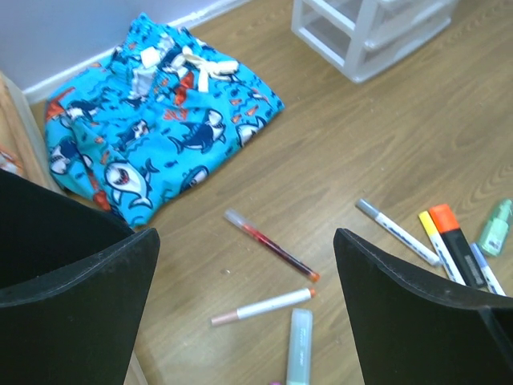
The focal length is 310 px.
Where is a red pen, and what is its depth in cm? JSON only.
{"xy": [232, 216], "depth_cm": 40.4}
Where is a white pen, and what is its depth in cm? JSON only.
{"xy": [387, 224], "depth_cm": 39.5}
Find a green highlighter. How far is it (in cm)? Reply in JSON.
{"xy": [492, 240], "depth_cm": 37.9}
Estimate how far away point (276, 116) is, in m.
0.477
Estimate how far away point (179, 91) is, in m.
0.450
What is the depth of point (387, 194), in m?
0.422
